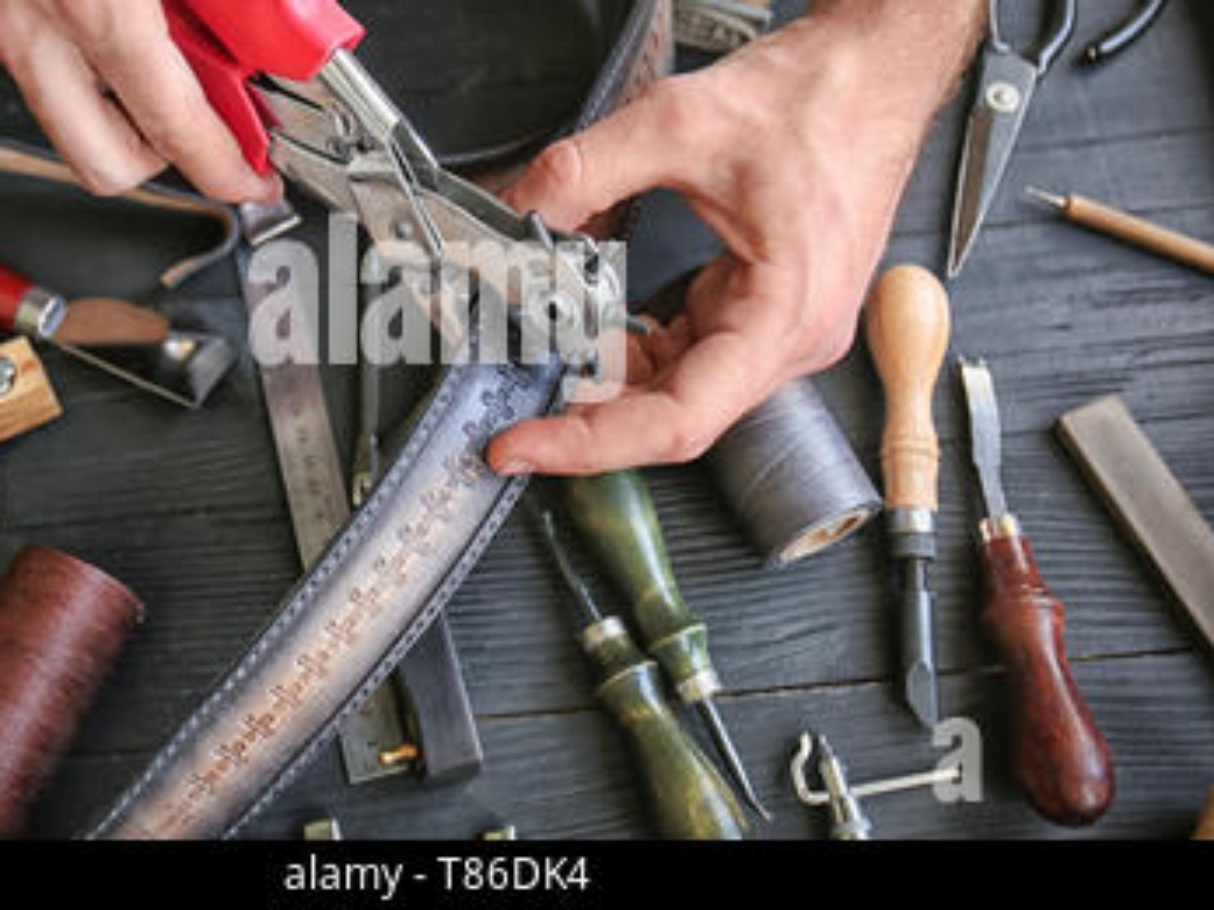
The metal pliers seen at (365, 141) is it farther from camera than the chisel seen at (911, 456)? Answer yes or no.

No

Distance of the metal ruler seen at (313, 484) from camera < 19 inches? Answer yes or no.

No

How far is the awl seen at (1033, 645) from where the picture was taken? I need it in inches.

27.6 inches

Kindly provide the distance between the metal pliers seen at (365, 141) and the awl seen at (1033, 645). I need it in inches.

12.4 inches

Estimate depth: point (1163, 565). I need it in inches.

28.8 inches

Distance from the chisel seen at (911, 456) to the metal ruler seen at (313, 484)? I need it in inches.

9.3 inches

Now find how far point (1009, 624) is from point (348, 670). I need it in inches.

9.8 inches

